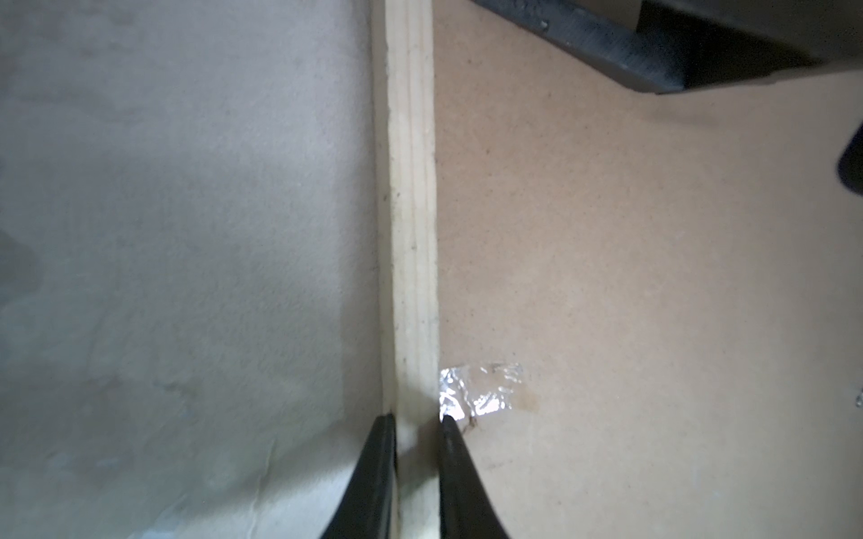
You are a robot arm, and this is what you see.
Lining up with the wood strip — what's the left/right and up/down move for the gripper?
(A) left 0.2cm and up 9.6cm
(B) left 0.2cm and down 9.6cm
(A)
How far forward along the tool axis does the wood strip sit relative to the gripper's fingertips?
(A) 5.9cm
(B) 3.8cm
(B)
